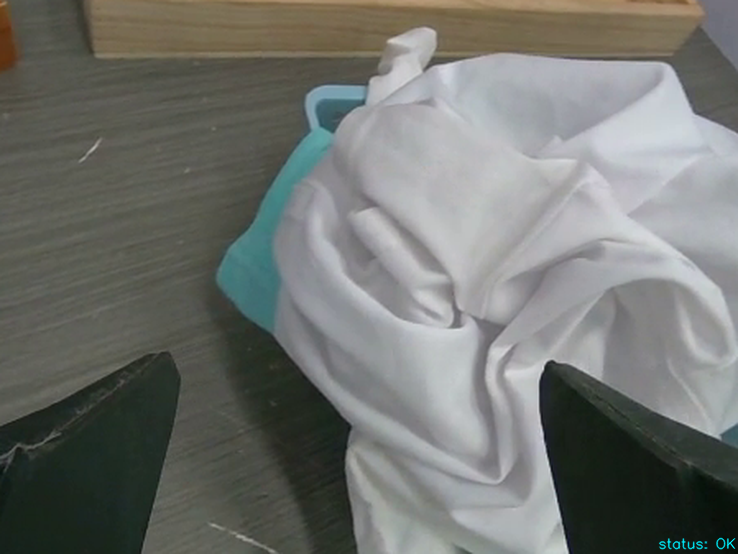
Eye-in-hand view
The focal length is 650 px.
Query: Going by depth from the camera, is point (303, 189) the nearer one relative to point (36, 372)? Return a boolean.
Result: true
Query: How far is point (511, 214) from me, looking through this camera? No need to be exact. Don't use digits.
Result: two hundred forty-eight millimetres
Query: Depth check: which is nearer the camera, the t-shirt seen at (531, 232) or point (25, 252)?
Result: the t-shirt seen at (531, 232)
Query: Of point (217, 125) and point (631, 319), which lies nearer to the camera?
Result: point (631, 319)
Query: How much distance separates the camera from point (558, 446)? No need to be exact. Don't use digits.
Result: one hundred thirty-six millimetres
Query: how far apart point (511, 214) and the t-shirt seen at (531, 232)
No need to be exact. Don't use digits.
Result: ten millimetres
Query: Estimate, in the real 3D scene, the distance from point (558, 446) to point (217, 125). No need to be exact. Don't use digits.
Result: three hundred seventy-eight millimetres
